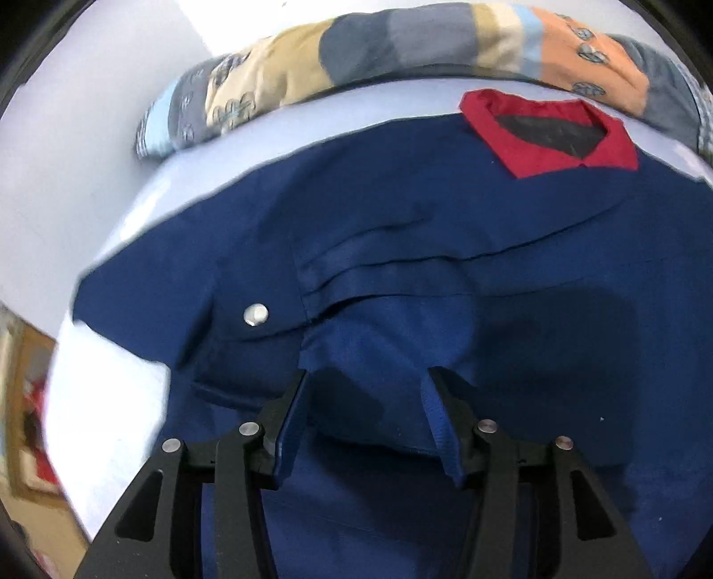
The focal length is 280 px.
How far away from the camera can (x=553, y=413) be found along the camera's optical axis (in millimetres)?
88

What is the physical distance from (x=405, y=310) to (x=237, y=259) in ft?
0.389

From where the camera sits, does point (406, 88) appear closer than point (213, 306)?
No

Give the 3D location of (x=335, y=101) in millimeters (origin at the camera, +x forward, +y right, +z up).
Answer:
(314, -37, 292)

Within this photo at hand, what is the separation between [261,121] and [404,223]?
395 mm

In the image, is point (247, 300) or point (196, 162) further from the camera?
point (196, 162)

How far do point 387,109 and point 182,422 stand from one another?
0.357 m

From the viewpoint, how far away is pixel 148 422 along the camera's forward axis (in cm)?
15.8

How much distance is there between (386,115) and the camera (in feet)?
0.827

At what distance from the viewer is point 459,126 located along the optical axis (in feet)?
0.628

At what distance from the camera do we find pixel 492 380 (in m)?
0.103

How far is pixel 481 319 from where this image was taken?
0.115m

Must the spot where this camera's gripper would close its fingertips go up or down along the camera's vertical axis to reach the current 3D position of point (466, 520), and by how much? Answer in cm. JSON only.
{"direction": "down", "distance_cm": 5.0}

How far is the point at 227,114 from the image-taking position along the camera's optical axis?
14.46 inches

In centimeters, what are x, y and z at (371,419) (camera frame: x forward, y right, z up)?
(11.2, 0.4, -4.9)

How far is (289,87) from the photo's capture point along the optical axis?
32.5 cm

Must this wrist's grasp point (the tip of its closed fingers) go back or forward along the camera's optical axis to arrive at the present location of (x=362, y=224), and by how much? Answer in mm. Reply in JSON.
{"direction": "forward", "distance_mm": 31}

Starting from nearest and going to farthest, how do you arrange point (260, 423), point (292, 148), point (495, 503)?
point (495, 503) → point (260, 423) → point (292, 148)

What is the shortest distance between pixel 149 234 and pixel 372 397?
385 mm

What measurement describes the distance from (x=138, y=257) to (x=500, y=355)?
0.407 m

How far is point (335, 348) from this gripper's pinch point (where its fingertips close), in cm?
2.1

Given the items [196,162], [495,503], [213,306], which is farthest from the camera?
[196,162]

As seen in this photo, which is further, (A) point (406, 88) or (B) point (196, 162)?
(B) point (196, 162)

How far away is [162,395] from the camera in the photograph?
0.165 meters

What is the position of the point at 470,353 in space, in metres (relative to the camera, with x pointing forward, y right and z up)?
(0.110, 0.047, -0.021)

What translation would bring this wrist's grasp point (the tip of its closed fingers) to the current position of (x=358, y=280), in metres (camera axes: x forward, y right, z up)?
(0.009, -0.003, 0.049)

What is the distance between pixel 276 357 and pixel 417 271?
0.085 meters
